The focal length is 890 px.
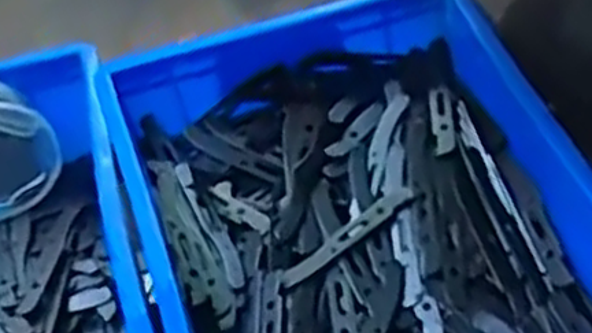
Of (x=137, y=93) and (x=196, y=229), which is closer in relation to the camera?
(x=196, y=229)

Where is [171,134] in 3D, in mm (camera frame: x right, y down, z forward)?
(-109, -28, 774)

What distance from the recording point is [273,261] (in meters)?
0.653

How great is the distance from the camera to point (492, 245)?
64.7cm

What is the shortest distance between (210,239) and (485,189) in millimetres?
207

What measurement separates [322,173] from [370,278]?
0.317 ft

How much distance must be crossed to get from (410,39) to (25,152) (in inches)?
13.38

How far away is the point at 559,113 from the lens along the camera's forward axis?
66.2 cm

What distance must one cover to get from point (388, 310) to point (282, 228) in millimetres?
101

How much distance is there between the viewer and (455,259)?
642 mm

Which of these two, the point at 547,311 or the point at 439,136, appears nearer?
the point at 547,311

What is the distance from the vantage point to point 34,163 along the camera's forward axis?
732 mm

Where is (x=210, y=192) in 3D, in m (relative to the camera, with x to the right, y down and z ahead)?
(-0.067, 0.021, 0.698)

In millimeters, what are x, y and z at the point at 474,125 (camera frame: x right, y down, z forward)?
(138, -32, 702)

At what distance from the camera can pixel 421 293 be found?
2.066 ft

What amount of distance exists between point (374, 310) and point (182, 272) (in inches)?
5.40

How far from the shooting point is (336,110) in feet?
2.323

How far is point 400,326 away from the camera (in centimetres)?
61.9

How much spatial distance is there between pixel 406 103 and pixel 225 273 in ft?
0.661

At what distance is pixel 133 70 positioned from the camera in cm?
73.2
